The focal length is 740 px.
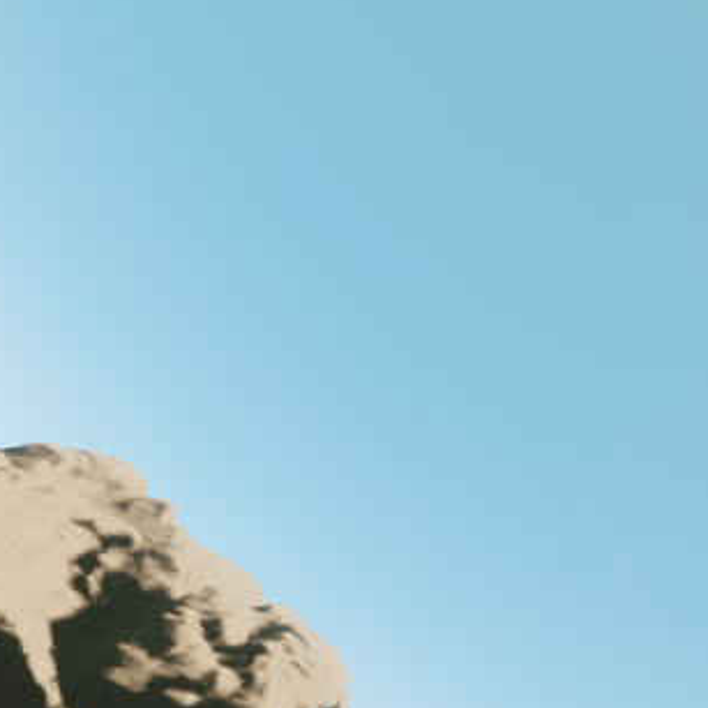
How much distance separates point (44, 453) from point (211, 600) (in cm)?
1957

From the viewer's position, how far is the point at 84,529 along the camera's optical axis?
55.3 m

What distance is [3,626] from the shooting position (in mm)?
43059

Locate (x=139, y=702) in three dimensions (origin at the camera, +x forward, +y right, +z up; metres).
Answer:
(43.81, -13.89, -22.59)

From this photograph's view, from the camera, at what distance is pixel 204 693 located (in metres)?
45.3

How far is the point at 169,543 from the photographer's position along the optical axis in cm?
5753

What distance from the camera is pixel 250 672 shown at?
4788 cm

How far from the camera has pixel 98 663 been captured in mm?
44434

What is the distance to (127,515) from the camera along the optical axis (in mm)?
61042

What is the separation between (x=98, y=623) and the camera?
162 feet

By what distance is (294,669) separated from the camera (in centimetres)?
5018

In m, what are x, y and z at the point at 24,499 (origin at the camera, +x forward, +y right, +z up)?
(53.55, -25.16, -11.40)

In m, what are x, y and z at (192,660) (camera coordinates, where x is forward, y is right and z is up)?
(46.45, -10.98, -20.89)

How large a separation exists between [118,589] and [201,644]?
366 inches
